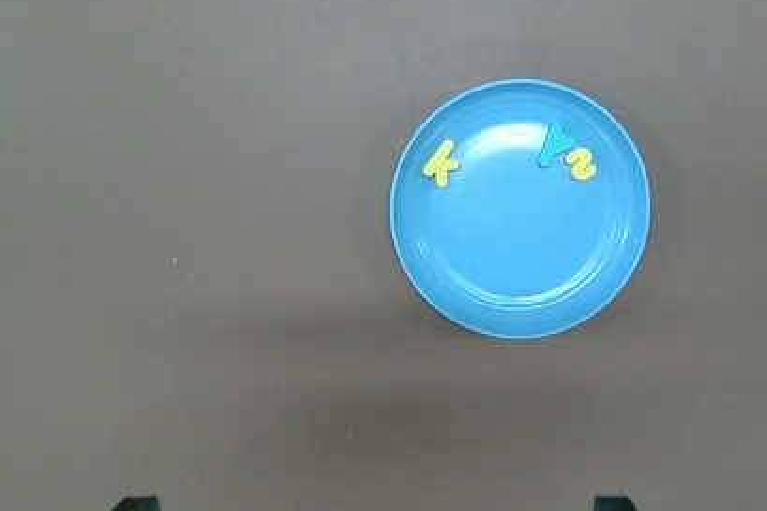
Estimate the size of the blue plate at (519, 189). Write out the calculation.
True span ≈ 19.5 cm
Edges: (428, 300), (611, 118)
Span in the image = √((611 − 428)² + (300 − 118)²) = 258 px
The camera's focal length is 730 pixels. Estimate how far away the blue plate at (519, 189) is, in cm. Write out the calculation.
Distance = focal length × true span ÷ span in the image = 730 × 19.5 ÷ 258 = 55.2 cm
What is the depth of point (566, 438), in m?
0.60
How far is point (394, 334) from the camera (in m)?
0.59
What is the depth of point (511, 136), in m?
0.56
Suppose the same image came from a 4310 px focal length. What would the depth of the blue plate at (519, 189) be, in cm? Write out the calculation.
Distance = focal length × true span ÷ span in the image = 4310 × 19.5 ÷ 258 = 325.8 cm
